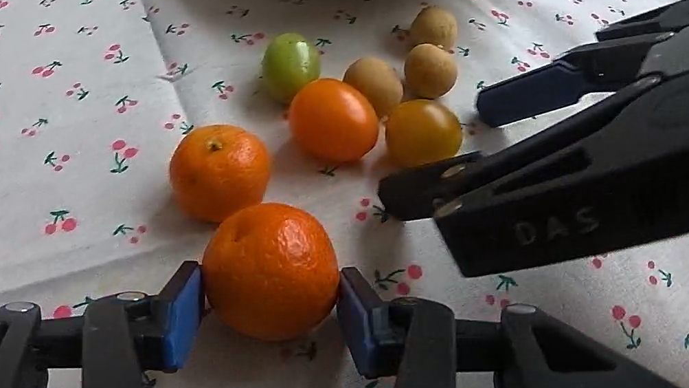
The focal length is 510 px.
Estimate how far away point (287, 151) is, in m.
0.216
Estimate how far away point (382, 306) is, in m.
0.112
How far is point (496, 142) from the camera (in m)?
0.213
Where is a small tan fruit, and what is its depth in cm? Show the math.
Position in the image: (428, 67)
Edge pixels: (404, 71), (457, 71)
Apparent size = 457 − 404 = 53 px
True size ≈ 2.5 cm
Depth = focal length × true size ÷ apparent size = 510 × 2.5 ÷ 53 = 24.1 cm
